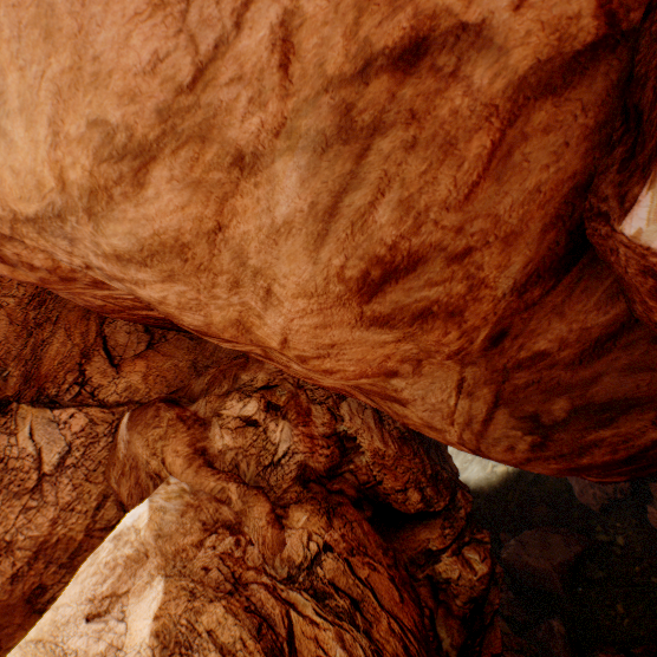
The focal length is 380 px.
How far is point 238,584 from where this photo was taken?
977cm

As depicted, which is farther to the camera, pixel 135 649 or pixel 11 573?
pixel 11 573

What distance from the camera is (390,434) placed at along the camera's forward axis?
15350 millimetres

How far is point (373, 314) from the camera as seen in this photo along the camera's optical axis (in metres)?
6.36

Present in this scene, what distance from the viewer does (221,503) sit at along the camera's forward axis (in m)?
11.4

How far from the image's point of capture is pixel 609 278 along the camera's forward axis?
20.3ft

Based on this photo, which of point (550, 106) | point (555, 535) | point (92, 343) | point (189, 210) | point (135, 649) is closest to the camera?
point (550, 106)

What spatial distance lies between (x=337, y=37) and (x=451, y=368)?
578cm

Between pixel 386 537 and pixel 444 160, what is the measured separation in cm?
1295

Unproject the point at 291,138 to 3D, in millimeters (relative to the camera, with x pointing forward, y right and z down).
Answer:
(5221, -526, -2653)

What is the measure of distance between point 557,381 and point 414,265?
3813 millimetres

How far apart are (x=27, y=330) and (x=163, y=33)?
17.3 m

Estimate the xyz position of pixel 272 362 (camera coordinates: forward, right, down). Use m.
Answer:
(10.56, -1.58, 0.93)

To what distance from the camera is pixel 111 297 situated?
12325 millimetres

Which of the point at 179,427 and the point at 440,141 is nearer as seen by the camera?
the point at 440,141

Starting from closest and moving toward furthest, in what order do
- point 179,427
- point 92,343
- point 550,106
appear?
point 550,106
point 179,427
point 92,343

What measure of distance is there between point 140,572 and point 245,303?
8.19 meters

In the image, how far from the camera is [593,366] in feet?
22.4

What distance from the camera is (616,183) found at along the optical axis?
477cm

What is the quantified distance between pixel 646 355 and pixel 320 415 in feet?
33.4

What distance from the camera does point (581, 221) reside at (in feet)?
18.6

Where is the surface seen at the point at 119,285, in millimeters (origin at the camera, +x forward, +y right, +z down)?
(7399, -4143, -860)

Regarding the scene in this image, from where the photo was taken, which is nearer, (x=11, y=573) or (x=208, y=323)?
(x=208, y=323)
